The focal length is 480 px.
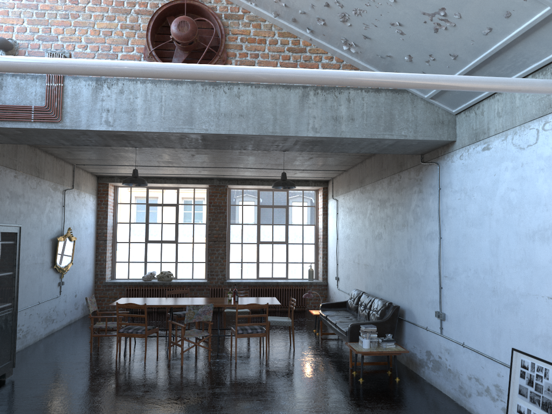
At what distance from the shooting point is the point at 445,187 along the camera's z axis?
6.64m

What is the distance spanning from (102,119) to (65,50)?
3.38ft

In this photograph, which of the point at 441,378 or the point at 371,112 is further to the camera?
the point at 441,378

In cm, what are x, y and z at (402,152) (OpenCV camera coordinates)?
(193, -82, 725)

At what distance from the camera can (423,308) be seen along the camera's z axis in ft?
24.1

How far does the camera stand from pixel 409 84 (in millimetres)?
2975

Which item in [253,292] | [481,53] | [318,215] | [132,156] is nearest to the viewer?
[481,53]

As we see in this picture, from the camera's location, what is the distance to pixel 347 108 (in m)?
6.22

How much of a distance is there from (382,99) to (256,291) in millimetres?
9093

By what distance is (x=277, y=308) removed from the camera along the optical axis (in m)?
14.1

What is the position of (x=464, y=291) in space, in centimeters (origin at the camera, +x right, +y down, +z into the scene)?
(239, 108, 607)

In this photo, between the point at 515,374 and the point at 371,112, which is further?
the point at 371,112

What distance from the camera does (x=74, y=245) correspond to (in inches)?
456

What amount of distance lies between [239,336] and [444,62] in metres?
5.41

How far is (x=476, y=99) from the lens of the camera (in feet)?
18.8

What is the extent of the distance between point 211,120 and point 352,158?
16.9 ft

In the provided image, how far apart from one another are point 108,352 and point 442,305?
5942 millimetres

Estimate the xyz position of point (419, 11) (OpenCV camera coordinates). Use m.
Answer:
(1.41, -1.92, 4.70)

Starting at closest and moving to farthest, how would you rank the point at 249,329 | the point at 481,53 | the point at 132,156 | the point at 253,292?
1. the point at 481,53
2. the point at 249,329
3. the point at 132,156
4. the point at 253,292

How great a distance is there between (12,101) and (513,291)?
6159 millimetres

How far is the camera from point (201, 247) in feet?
49.0

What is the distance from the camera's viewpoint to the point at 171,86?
6.02 m

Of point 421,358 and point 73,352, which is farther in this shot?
point 73,352
